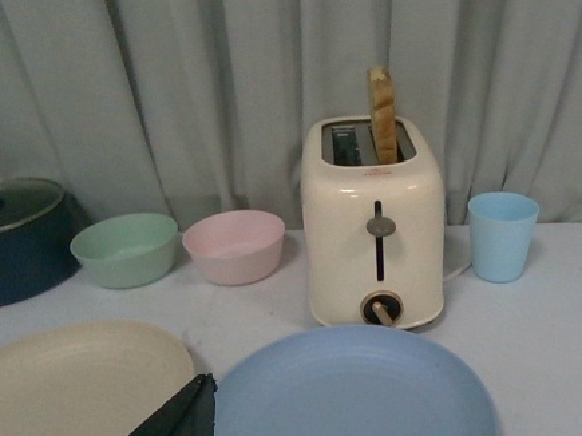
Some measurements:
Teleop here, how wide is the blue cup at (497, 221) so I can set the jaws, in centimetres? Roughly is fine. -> 7
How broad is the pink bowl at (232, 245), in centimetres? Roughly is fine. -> 11
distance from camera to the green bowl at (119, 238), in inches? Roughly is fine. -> 26
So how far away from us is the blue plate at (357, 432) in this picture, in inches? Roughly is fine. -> 16
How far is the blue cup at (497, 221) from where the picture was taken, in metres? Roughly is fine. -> 0.56
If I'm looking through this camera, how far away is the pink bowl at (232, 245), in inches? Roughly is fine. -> 27
